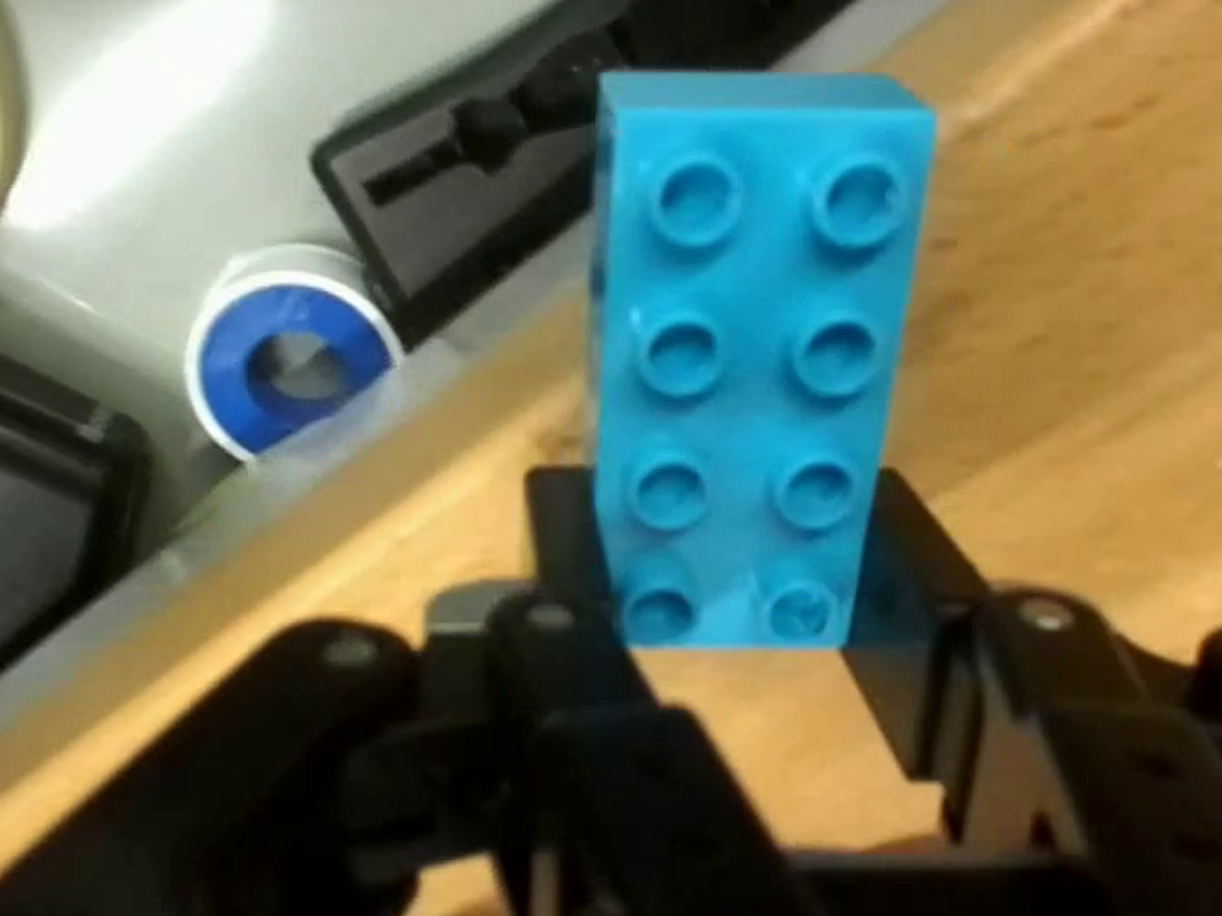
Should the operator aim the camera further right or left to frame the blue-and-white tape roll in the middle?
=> left
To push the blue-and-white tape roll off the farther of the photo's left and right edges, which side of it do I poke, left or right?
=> left
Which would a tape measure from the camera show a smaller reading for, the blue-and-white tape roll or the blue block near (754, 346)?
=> the blue block
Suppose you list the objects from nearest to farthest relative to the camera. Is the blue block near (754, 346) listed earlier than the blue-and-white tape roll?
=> yes
